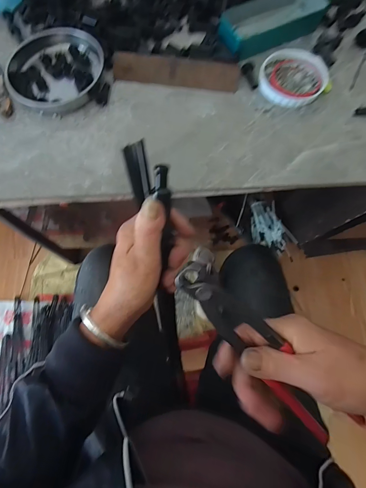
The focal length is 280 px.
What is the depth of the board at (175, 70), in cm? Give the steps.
Edges: (112, 65), (239, 78)
Real size ≈ 18.5 cm
Size in pixels = sqrt((239 - 112)^2 + (78 - 65)^2) = 128 px
Depth = focal length * real size / size in pixels = 280 * 18.5 / 128 = 40.5 cm
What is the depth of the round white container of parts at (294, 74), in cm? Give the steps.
Edges: (258, 78), (329, 78)
Real size ≈ 10.4 cm
Size in pixels = 329 - 258 = 71 px
Depth = focal length * real size / size in pixels = 280 * 10.4 / 71 = 41.0 cm
